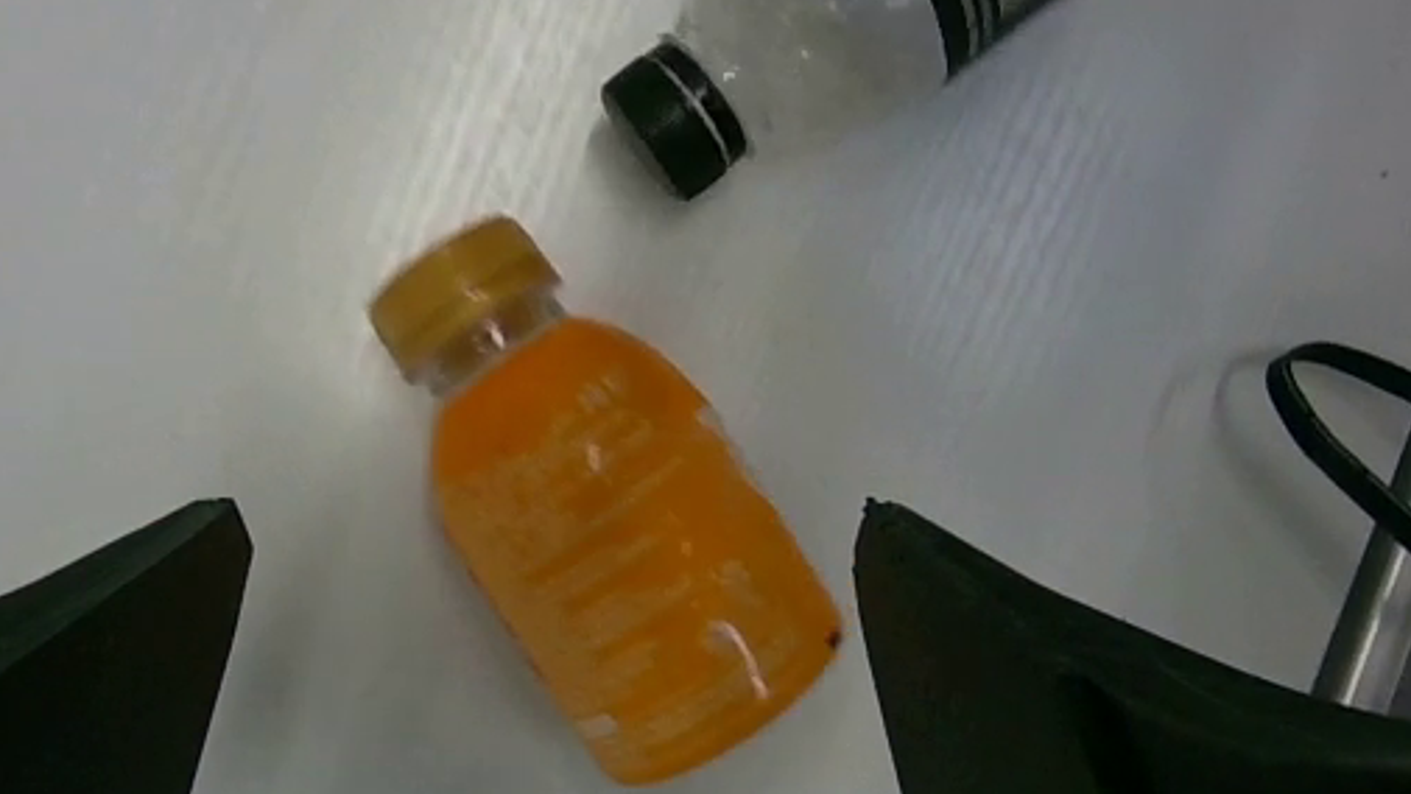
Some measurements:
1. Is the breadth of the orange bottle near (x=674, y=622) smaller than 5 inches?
yes
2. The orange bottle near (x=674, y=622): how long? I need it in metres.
roughly 0.116 metres
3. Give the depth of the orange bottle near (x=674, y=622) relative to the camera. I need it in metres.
roughly 0.210 metres
